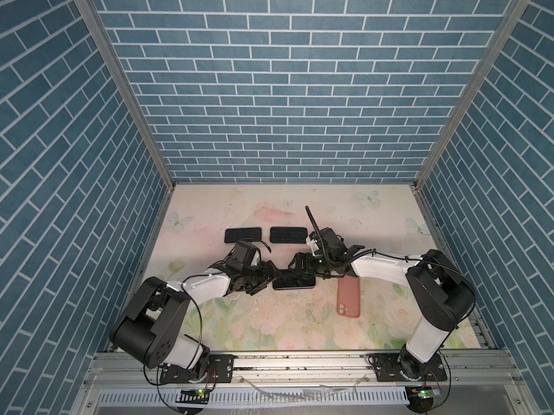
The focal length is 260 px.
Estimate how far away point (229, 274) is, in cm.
65.6
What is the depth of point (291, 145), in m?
1.104
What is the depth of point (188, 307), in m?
0.477
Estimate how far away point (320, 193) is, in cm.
120.8
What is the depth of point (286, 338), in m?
0.810
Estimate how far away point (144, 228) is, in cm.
106.5
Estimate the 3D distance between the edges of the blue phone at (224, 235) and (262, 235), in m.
0.155
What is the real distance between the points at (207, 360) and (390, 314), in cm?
57.8
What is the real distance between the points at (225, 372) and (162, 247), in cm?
52.7
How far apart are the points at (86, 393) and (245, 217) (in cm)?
72.1
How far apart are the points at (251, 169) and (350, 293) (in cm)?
68.7
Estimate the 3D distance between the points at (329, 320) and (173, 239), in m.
0.667
